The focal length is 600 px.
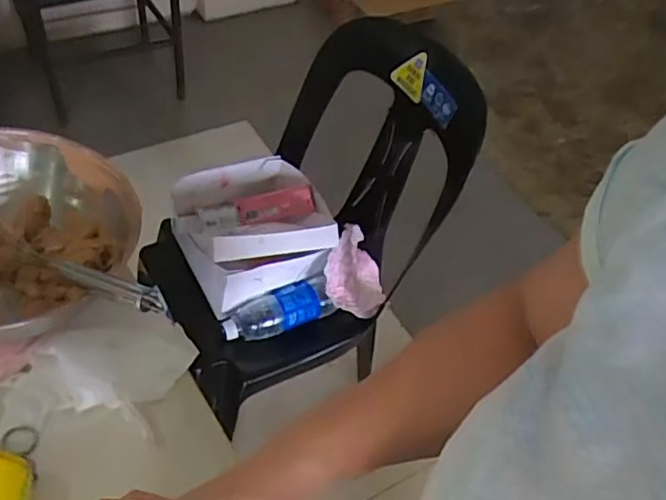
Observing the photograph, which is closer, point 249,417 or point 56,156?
point 56,156

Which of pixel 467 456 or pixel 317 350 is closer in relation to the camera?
pixel 467 456

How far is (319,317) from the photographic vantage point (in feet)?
3.22

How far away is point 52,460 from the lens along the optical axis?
0.49 metres

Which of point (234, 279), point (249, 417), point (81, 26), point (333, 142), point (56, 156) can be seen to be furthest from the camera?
point (81, 26)

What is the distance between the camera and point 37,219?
0.60m

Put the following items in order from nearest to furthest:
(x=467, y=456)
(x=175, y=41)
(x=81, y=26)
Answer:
(x=467, y=456), (x=175, y=41), (x=81, y=26)

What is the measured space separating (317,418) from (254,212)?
2.393ft

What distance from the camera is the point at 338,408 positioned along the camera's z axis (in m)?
0.38

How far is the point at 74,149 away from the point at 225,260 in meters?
0.33

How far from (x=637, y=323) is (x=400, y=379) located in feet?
0.66

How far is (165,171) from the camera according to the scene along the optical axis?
182.4cm

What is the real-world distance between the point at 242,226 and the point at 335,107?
10.29 inches

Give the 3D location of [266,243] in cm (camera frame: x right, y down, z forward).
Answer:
(-10.0, -1.0, 89.5)

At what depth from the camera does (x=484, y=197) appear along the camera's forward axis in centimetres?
177.2

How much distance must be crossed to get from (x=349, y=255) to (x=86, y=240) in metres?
0.52

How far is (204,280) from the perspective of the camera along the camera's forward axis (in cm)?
100.9

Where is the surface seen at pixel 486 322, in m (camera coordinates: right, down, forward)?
(0.094, 0.044, 0.375)

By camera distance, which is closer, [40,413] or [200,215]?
[40,413]

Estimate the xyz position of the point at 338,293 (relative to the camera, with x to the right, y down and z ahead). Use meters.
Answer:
(0.008, 0.071, 0.981)

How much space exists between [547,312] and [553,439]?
17.9cm

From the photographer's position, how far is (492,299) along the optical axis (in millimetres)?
387

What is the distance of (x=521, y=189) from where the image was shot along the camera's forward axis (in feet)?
6.07
